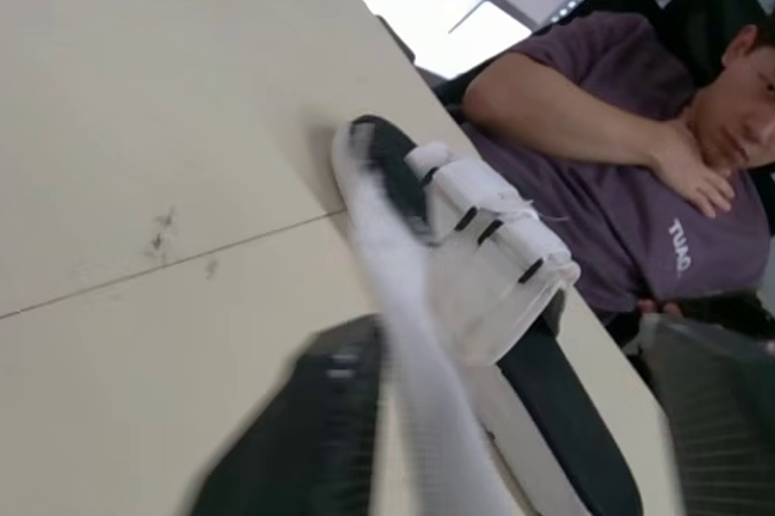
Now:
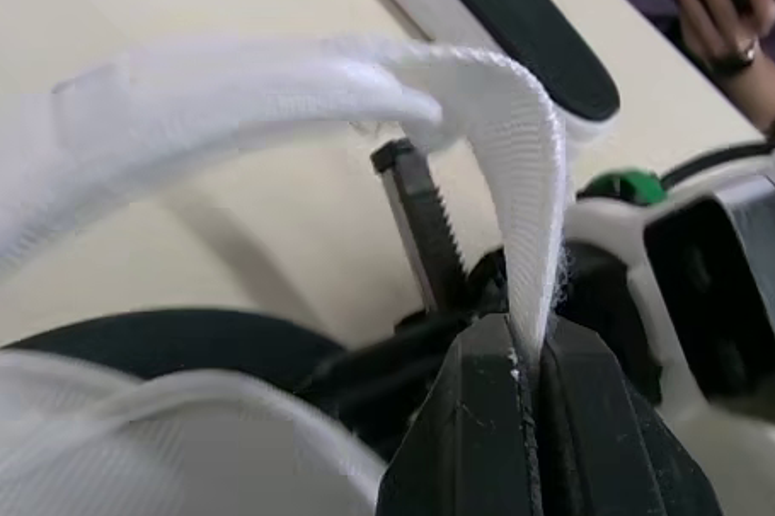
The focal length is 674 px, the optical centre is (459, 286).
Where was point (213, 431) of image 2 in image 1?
out of view
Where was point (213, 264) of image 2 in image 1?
out of view
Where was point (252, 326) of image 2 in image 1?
out of view
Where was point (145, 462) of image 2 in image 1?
out of view
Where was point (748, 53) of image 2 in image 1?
hidden
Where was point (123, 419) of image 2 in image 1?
out of view
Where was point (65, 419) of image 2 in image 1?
out of view
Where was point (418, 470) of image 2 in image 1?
on the gripper
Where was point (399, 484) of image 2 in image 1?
on the gripper
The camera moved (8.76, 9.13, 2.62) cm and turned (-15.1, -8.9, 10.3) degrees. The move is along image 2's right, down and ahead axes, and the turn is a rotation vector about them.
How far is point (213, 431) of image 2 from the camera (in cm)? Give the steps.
In image 1: out of view, so can't triangulate
Estimated depth: about 10.9 cm
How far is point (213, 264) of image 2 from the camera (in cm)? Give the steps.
In image 1: out of view, so can't triangulate
Estimated depth: about 18.5 cm
